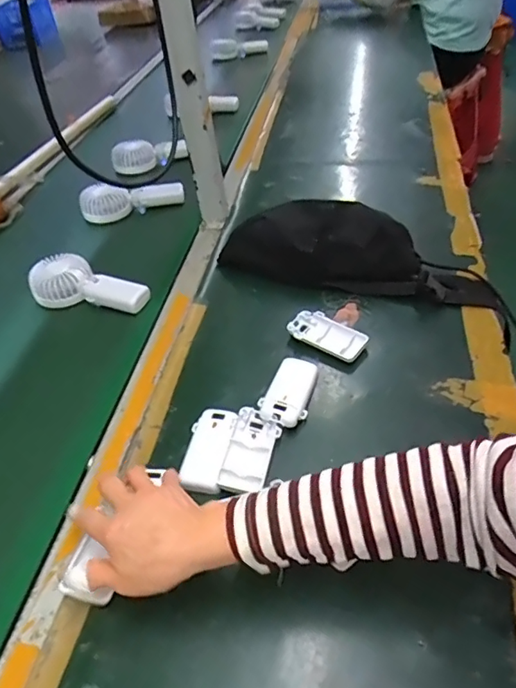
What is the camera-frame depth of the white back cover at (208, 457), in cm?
51.8
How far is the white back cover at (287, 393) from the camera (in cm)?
55.4
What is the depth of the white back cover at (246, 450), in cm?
50.8
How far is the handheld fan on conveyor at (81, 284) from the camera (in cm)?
72.8
